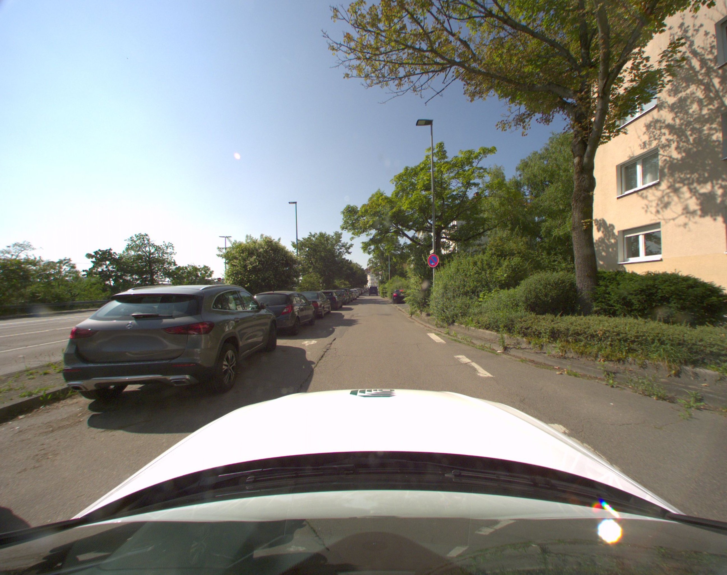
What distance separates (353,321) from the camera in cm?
1291

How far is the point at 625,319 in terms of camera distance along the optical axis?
5.68 meters

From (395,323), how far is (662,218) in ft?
34.1

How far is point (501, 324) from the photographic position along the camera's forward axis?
658cm

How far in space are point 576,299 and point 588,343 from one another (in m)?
1.79

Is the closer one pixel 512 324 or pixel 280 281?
pixel 512 324

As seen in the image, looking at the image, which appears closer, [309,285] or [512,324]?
[512,324]

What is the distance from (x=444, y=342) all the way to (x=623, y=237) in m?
10.1

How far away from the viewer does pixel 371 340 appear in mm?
8010

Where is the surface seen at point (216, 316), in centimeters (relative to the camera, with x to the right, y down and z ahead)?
(-229, 45, 410)

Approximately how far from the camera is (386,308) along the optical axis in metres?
20.6

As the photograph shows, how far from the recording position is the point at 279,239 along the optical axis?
45.2 feet

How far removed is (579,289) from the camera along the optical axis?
650 cm

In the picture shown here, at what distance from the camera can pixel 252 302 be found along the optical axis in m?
6.09

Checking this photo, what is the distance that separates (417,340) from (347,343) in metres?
1.99

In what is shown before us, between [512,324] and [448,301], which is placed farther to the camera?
[448,301]

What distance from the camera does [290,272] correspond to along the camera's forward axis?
13.6 m

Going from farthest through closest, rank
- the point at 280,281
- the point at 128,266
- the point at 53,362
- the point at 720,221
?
the point at 128,266 → the point at 280,281 → the point at 720,221 → the point at 53,362

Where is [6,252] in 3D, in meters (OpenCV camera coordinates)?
(-36.29, -3.27, 27.25)

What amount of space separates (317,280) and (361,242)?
10.9 meters

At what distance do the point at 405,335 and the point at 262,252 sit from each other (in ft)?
24.7

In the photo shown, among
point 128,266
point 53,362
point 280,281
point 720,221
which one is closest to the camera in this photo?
point 53,362

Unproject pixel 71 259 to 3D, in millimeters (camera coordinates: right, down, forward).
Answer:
(-37281, -3260, 34159)
